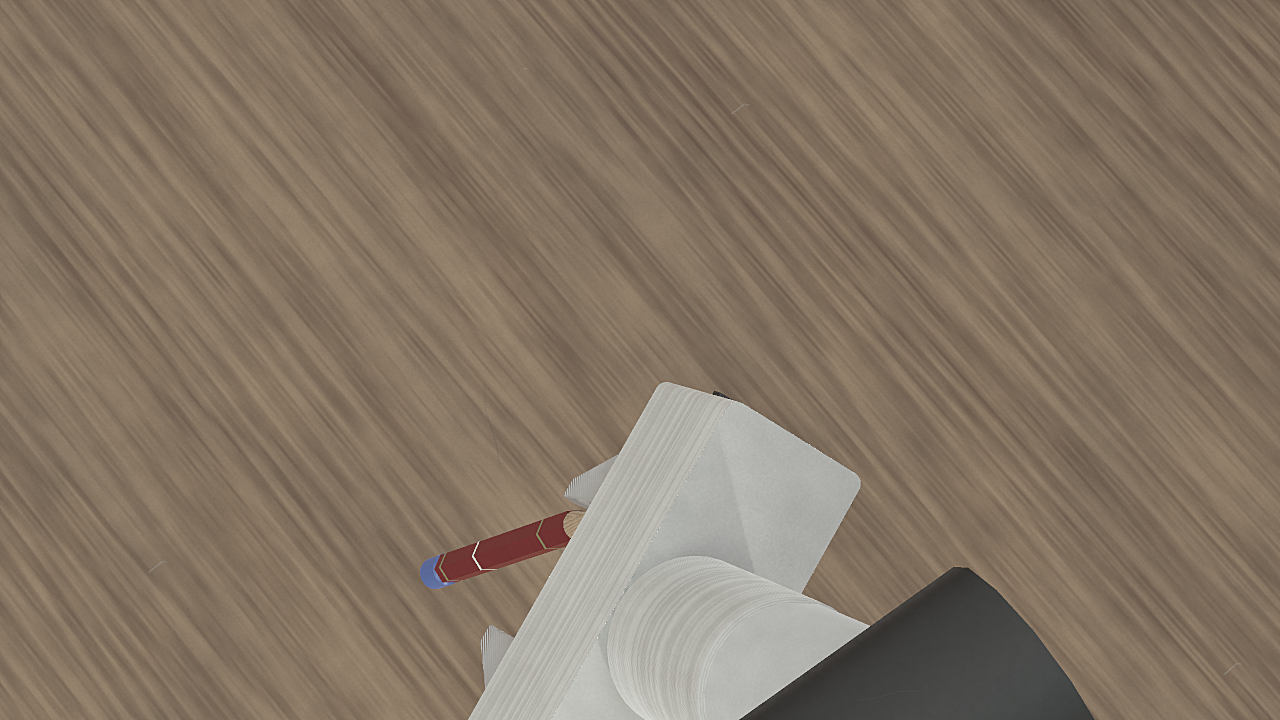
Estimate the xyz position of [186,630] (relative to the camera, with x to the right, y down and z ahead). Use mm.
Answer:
(-188, 112, 1215)

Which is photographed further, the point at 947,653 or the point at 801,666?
the point at 801,666

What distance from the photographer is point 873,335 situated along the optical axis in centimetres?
124.8

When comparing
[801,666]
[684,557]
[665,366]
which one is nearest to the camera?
[801,666]

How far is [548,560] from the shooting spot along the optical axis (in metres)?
1.223

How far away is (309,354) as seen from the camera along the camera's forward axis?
4.084 feet

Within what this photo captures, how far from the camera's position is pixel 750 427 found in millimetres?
767

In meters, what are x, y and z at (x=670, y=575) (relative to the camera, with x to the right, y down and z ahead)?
(0.008, 0.055, 0.746)

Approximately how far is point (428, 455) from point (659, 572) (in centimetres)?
49.2

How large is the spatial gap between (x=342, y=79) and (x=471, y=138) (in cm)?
6.3

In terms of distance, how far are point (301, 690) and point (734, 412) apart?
48.9 cm

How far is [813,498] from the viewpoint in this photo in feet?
2.542

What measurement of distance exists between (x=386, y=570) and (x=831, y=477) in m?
0.476

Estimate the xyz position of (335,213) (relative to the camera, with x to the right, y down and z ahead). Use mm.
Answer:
(-131, -63, 1261)

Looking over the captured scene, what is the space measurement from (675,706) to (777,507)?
80 mm

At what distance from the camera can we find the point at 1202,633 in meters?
1.216

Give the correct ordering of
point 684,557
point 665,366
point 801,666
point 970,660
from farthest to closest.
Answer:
1. point 665,366
2. point 684,557
3. point 801,666
4. point 970,660

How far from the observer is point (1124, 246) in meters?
1.258

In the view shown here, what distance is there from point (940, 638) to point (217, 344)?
676 millimetres

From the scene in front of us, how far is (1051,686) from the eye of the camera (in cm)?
61.1

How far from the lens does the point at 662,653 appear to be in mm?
719
